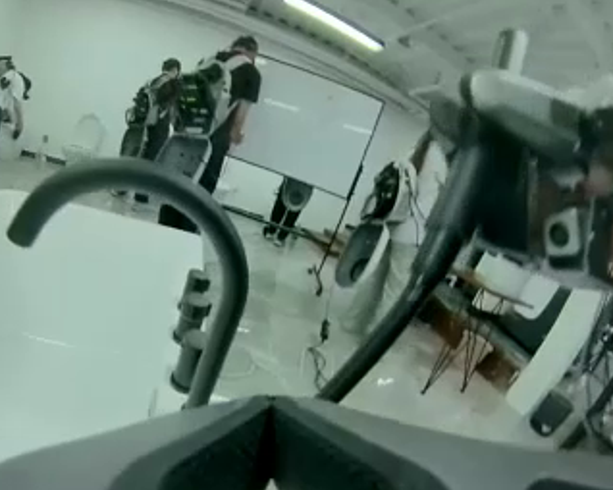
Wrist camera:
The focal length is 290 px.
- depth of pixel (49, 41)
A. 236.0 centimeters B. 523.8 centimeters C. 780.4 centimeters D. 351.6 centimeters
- A. 236.0 centimeters
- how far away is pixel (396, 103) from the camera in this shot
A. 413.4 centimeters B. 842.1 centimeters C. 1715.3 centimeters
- A. 413.4 centimeters
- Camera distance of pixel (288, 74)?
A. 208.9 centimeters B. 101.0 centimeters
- A. 208.9 centimeters
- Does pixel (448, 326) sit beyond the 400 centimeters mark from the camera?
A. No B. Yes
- A. No
